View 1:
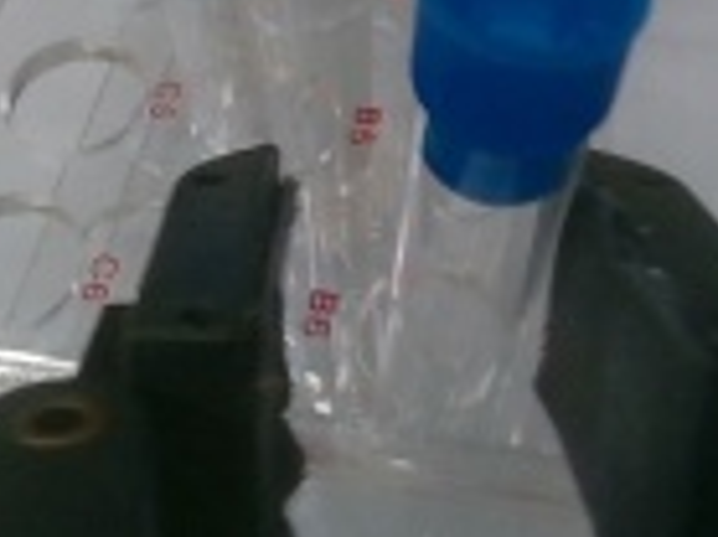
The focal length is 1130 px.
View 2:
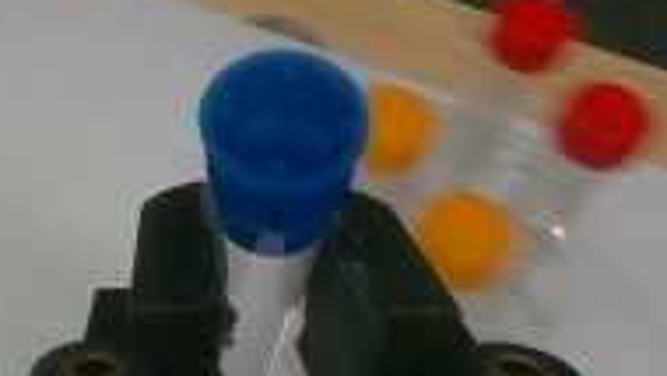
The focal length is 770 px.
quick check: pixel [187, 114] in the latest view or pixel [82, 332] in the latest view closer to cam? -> pixel [82, 332] in the latest view
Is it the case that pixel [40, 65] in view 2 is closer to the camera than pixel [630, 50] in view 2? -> yes
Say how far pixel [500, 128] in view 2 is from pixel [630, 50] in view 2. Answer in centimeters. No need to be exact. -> 133 cm
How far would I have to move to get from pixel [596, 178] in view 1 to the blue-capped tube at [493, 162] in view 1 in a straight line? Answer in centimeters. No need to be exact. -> 2 cm
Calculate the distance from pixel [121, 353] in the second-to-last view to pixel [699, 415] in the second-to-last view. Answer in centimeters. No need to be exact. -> 4 cm
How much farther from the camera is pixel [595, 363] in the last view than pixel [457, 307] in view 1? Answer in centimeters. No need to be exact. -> 21 cm
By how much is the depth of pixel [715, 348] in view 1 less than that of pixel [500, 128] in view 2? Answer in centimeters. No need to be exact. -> 17 cm
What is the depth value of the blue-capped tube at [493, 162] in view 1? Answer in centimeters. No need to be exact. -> 8 cm
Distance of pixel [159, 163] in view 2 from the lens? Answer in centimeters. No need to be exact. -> 32 cm
